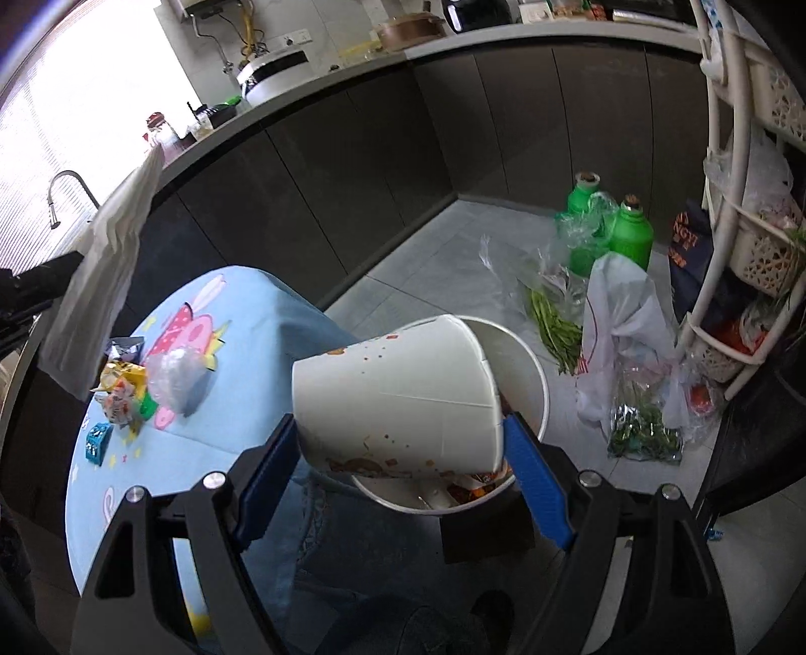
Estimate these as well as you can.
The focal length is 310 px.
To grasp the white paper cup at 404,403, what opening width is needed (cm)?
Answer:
7.9
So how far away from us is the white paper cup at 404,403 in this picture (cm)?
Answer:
11.5
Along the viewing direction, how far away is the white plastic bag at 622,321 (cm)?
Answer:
58.5
